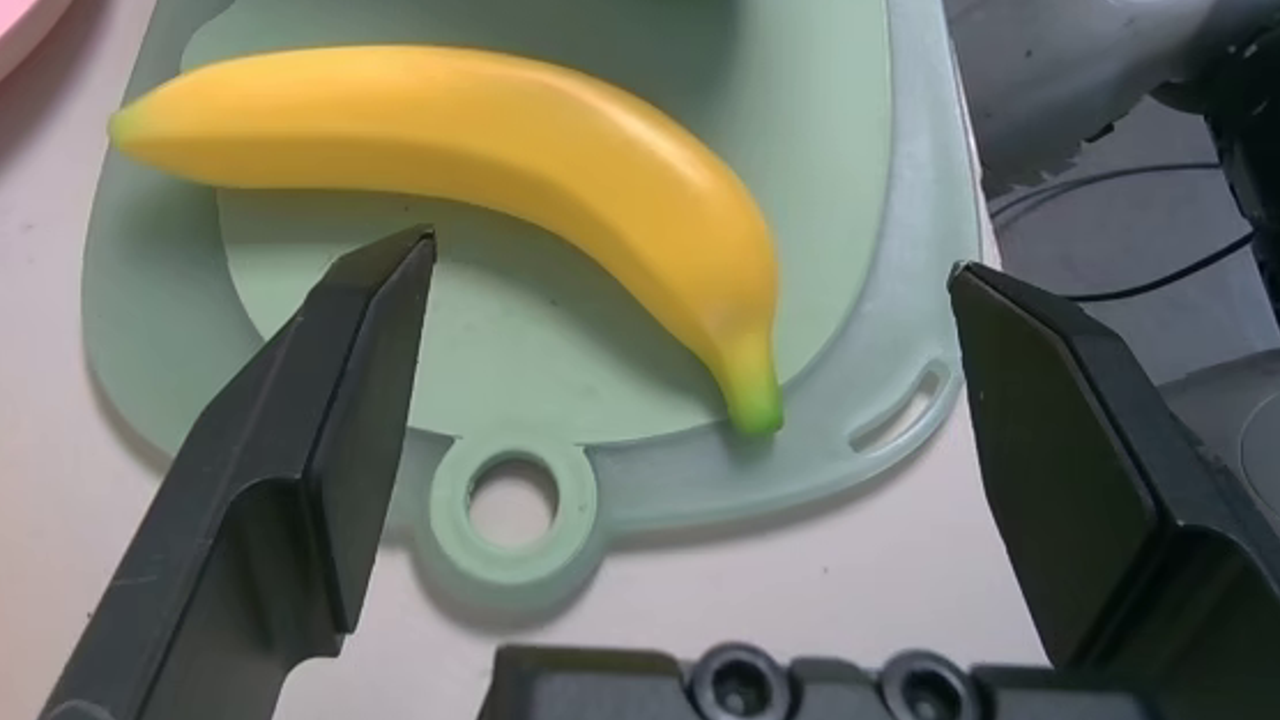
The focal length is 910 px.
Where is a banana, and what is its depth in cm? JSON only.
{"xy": [537, 143], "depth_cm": 21.0}
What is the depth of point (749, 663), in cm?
6.0
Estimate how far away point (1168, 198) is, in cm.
116.8
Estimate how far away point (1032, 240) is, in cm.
115.6
